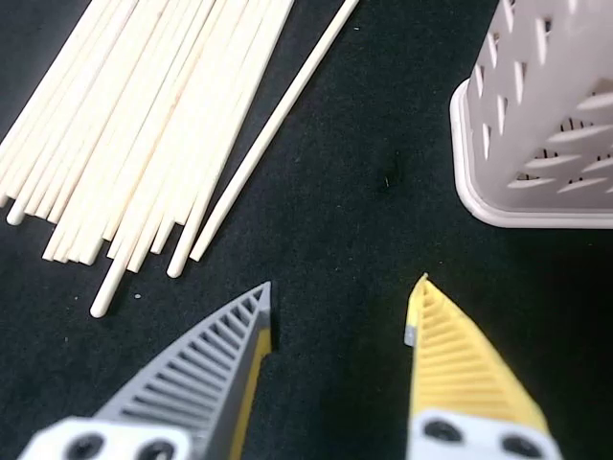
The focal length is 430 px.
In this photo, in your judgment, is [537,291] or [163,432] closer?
[163,432]

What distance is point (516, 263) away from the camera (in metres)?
0.167

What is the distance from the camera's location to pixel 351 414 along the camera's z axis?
0.154 m

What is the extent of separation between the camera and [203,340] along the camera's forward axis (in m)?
0.106

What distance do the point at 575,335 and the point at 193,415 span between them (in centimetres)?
14.0

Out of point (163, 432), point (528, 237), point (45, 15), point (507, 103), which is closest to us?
point (163, 432)

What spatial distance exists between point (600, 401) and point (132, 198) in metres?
0.194

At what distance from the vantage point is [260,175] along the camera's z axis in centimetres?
19.1

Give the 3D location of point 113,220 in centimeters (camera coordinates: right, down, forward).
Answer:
(-7.9, -0.2, 18.8)

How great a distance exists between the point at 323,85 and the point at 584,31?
12.2 centimetres

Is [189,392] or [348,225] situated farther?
[348,225]

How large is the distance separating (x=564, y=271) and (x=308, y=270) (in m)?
0.096

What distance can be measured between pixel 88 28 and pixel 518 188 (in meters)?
0.219

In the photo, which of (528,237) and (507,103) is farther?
(528,237)

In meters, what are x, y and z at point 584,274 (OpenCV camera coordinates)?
(0.108, 0.019, 0.163)

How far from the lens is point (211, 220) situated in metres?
0.183

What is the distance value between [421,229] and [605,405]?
0.086 meters

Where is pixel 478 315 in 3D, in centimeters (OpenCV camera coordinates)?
(6.7, 3.4, 16.2)

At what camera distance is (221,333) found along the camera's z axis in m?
0.109

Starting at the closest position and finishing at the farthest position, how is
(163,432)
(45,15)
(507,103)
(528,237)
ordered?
(163,432), (507,103), (528,237), (45,15)

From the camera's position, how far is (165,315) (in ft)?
0.567

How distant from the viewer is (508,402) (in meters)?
0.086

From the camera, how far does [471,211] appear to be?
6.88 inches
